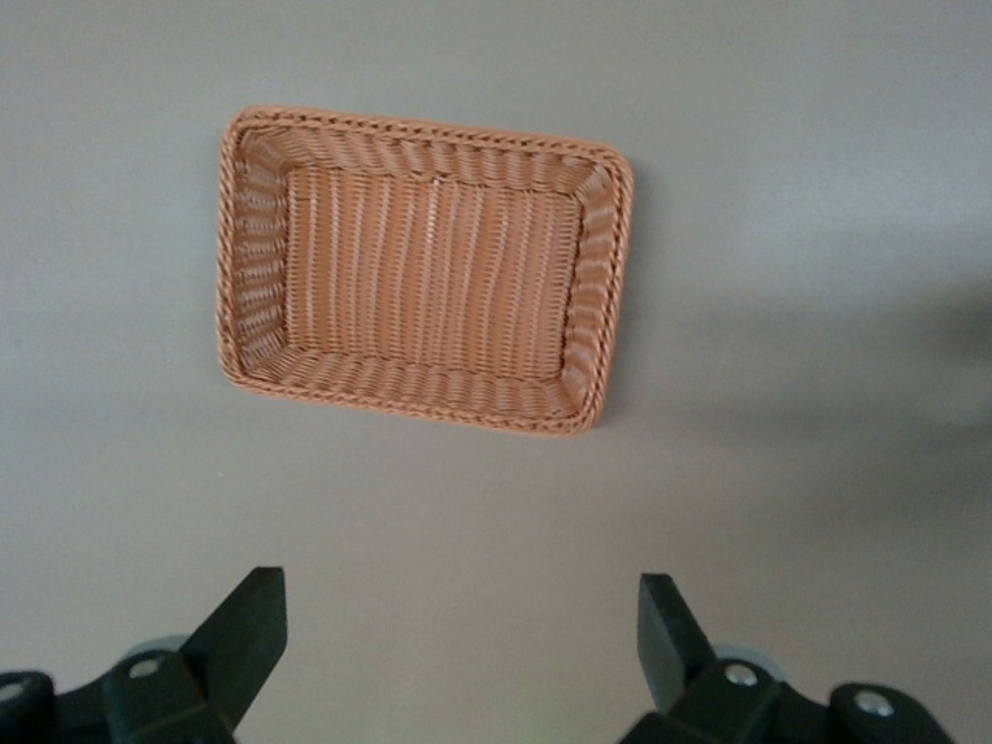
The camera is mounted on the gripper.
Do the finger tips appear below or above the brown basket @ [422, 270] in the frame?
below
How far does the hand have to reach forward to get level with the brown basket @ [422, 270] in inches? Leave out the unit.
16.2
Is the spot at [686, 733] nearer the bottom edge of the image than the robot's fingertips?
yes
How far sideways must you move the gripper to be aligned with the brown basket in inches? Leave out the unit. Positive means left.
+2.5
